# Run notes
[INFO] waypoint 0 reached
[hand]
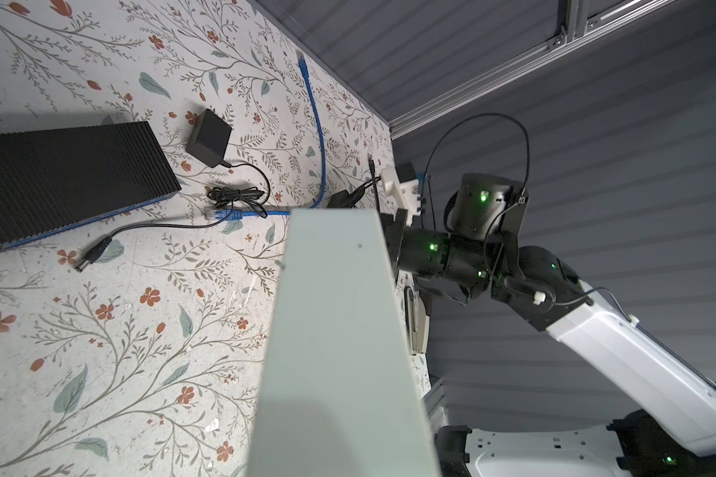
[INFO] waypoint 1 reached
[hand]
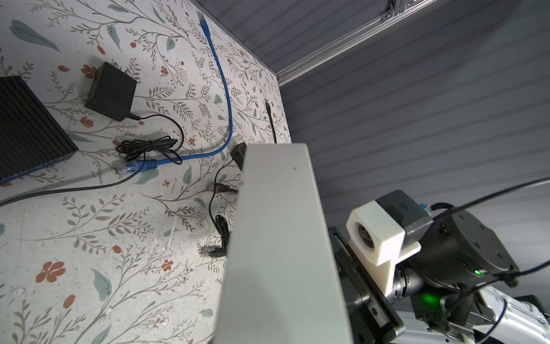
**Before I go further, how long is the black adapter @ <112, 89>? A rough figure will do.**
About 5cm.

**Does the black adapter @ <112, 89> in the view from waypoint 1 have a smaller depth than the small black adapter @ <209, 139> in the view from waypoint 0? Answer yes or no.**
Yes.

